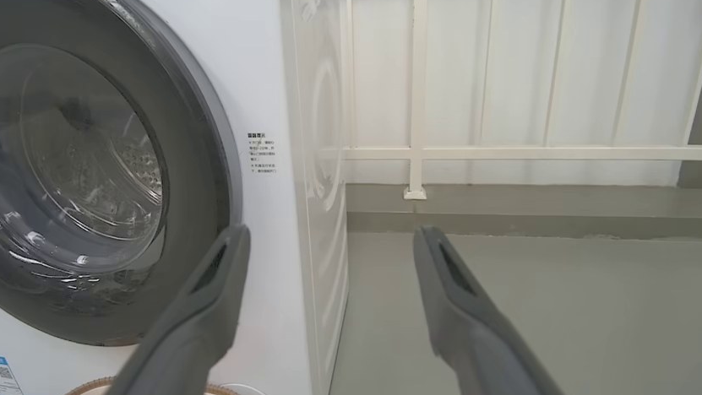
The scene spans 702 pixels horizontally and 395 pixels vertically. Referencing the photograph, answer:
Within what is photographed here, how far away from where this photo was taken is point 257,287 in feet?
1.761

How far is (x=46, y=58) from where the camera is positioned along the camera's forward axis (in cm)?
47.9

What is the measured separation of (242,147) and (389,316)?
2.140ft

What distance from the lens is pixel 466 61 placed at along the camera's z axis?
4.711ft

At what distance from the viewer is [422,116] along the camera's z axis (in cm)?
137.7

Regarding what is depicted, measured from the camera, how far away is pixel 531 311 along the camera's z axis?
998mm

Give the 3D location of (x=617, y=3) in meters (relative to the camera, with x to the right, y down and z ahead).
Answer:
(0.810, -0.591, 1.314)

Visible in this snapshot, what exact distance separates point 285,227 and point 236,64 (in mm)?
196

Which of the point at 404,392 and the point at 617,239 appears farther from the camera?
the point at 617,239

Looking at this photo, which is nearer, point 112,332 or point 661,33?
point 112,332

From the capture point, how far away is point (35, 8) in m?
0.407

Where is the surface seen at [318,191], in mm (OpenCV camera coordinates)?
(-52, -9, 624)

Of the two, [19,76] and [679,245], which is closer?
[19,76]

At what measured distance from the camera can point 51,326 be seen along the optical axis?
558 mm

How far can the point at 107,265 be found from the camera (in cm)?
57.3

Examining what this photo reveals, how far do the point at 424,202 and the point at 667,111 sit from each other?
0.820m

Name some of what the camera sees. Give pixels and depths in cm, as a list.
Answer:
- railing post [413, 192]: 145.4 cm

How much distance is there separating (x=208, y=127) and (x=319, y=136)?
24.0cm
